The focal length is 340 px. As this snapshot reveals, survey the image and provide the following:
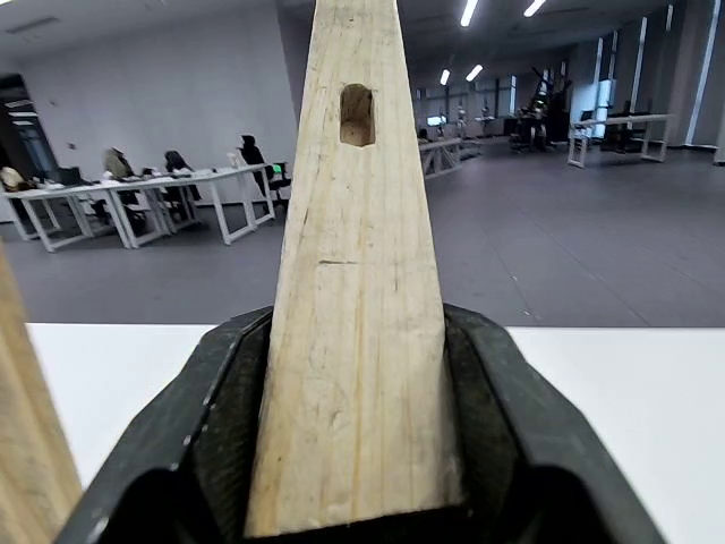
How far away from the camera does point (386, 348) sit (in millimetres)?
76

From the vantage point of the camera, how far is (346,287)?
8.3 cm

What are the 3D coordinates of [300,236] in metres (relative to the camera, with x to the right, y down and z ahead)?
(-0.015, -0.015, 0.090)

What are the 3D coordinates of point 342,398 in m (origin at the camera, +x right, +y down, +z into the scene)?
(-0.003, 0.022, 0.071)

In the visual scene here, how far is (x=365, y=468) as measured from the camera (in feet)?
0.213

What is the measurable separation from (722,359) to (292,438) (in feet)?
1.513

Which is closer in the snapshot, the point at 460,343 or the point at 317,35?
the point at 460,343

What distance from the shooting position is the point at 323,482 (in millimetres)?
64

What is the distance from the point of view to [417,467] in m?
0.065

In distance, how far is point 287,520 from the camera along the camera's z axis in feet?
0.200

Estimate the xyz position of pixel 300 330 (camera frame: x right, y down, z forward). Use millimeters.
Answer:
(-13, 8, 78)

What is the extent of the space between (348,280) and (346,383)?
25mm

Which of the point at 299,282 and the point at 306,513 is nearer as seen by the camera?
the point at 306,513

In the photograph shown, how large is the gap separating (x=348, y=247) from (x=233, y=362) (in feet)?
0.131

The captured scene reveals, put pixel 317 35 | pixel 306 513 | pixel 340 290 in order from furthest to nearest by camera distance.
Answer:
pixel 317 35 > pixel 340 290 > pixel 306 513

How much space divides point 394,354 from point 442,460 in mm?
22

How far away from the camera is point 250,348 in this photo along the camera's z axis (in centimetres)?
7.3

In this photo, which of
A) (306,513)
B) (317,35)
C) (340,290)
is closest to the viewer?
(306,513)

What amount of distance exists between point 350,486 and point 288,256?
5.4 centimetres

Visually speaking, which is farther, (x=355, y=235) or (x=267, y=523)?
(x=355, y=235)

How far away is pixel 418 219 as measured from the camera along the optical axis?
9.5 cm

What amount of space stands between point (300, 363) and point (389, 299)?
0.025 meters

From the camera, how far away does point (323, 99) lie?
0.358ft
